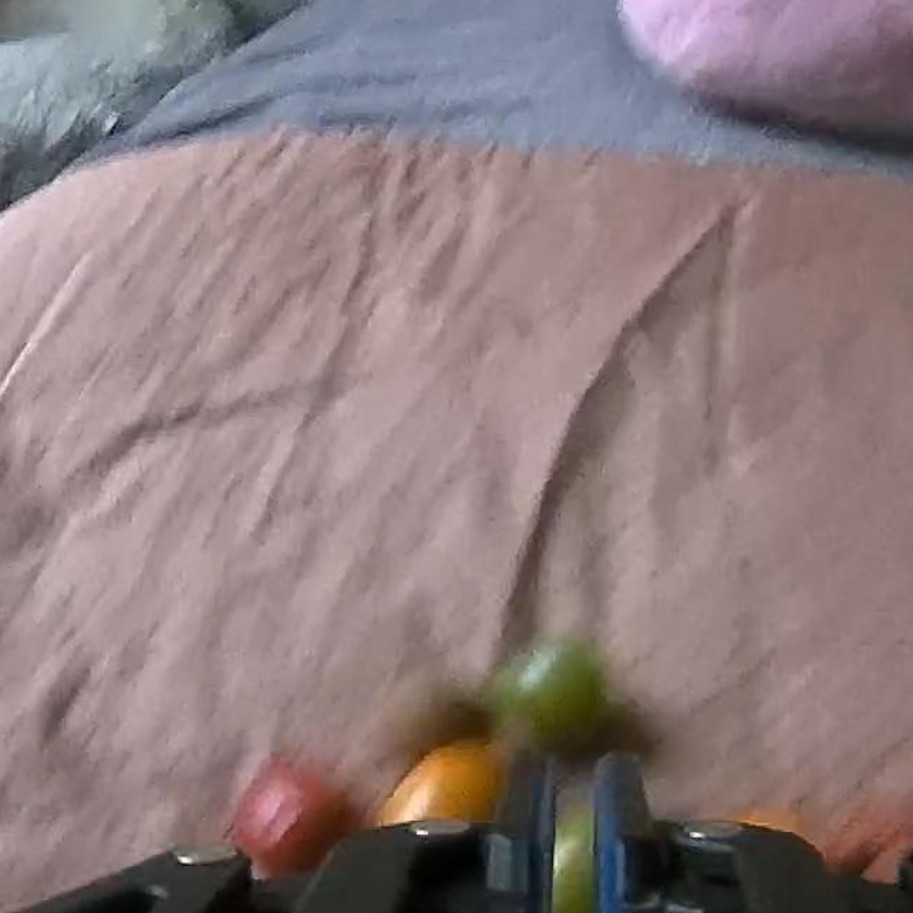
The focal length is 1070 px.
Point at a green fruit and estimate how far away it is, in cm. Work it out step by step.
Pixel: (556, 700)
Opposite edges: (509, 730), (603, 667)
Size in pixels = √((603 - 509)² + (730 - 667)²) = 113 px
Physical size ≈ 2.8 cm
Distance from the camera = focal length × physical size / size in pixels = 1070 × 2.8 / 113 = 26.5 cm
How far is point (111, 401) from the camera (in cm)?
34.7
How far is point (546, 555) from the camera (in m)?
0.31
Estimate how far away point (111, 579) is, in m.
0.29
